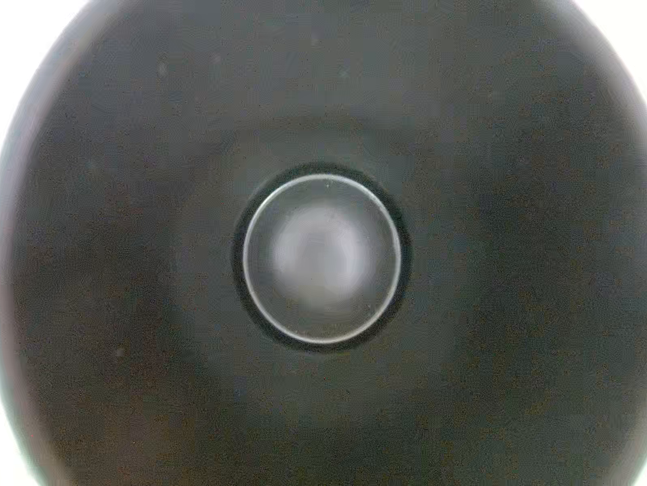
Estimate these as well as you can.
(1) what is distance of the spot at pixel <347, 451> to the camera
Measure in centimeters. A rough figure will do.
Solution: Maybe 9 centimeters.
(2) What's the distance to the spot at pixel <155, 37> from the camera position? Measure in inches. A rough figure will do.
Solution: Roughly 2 inches.
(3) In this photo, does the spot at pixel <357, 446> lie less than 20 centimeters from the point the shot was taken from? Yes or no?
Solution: Yes
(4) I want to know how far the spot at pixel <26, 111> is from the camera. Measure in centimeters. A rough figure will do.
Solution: Somewhere near 5 centimeters.
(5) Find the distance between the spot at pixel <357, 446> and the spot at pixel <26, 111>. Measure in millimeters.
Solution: Best guess: 124 millimeters.
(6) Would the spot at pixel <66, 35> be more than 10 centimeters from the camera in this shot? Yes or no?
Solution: No
